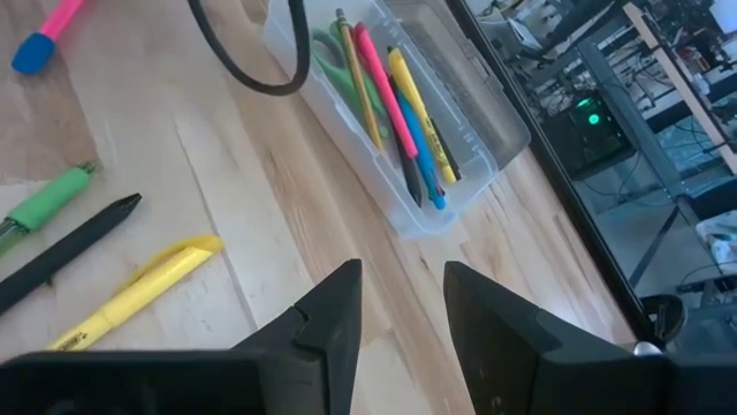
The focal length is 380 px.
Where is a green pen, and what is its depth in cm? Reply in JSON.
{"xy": [31, 213], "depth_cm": 16.0}
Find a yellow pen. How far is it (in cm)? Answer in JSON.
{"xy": [397, 65], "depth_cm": 34.4}
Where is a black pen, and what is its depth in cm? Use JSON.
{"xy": [37, 272], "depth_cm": 15.5}
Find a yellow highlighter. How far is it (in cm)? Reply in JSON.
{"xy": [173, 264], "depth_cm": 18.5}
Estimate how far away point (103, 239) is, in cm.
17.9
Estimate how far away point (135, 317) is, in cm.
17.4
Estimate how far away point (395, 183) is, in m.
0.271
